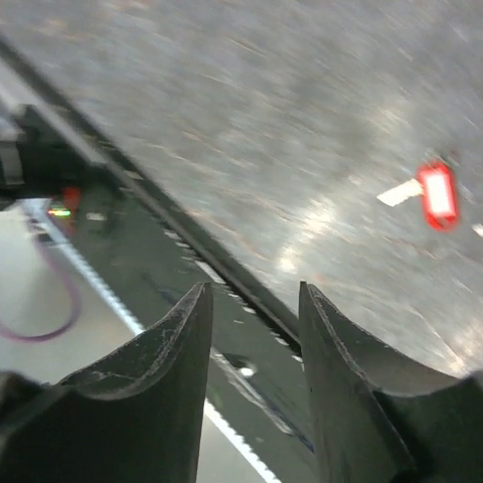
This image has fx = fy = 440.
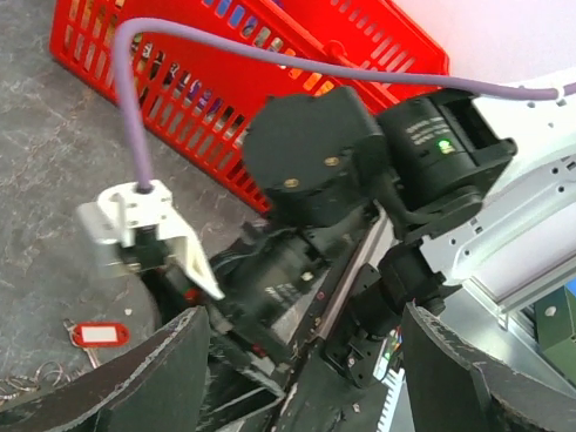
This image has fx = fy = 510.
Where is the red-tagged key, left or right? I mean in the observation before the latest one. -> right
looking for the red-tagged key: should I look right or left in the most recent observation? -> left
